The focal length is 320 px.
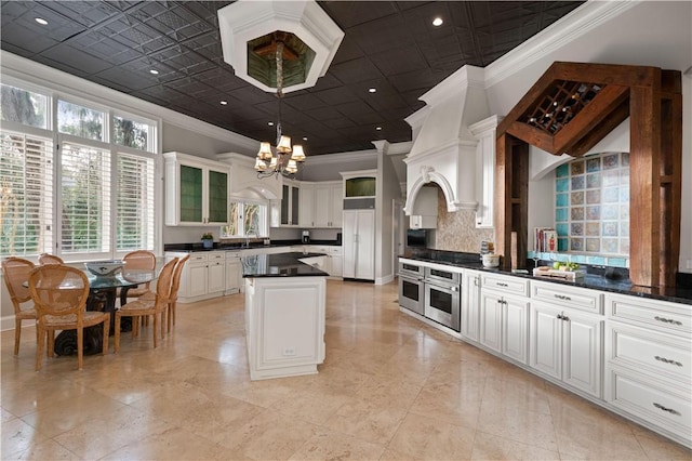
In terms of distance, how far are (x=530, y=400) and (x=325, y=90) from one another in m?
4.60

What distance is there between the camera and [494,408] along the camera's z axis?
2.50 m

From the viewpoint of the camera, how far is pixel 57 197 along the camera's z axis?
4.57m

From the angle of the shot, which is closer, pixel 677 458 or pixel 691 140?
pixel 677 458

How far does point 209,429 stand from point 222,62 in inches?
163

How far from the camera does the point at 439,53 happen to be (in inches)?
154

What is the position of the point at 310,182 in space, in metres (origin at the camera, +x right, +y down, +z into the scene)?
(-1.00, -1.37, 9.23)

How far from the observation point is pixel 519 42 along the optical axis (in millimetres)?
3666

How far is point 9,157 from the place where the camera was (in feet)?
13.5

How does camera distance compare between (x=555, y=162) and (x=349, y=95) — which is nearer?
(x=555, y=162)

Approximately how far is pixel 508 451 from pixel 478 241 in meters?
2.97

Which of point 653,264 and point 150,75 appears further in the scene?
point 150,75

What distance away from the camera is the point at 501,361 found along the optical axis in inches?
135

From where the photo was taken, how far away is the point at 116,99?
524 cm

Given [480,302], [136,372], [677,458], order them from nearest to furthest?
[677,458]
[136,372]
[480,302]

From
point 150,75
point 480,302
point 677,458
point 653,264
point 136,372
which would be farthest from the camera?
point 150,75

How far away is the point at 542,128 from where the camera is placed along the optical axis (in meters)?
3.40

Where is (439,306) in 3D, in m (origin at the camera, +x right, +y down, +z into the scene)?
(1.29, 1.05, 4.44)

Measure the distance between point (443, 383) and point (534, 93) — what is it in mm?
3048

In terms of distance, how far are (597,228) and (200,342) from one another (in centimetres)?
462

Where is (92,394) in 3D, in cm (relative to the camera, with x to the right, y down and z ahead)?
(-207, 134, 264)

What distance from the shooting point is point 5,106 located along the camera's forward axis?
4.14 metres

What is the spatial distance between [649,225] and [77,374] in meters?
5.03
